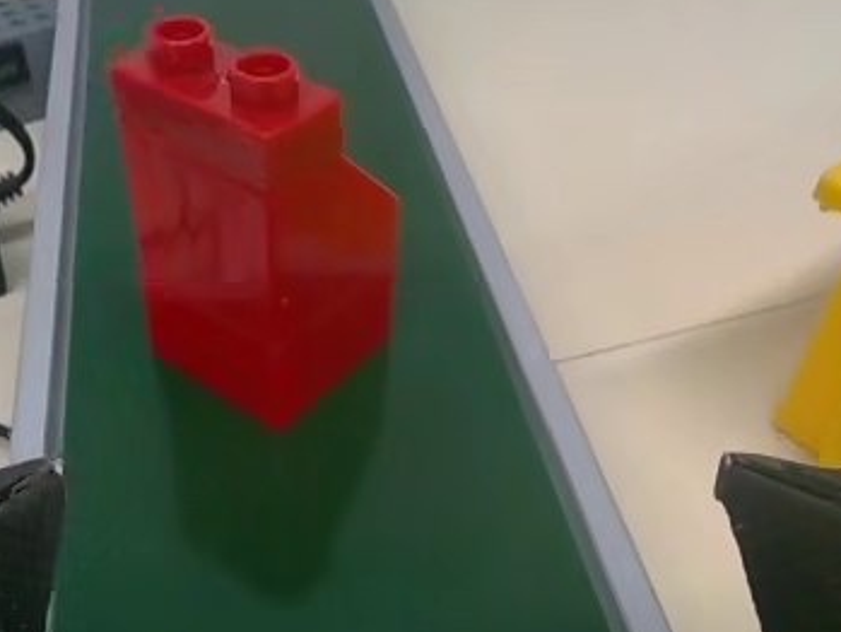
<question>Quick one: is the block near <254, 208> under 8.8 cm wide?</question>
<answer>yes</answer>
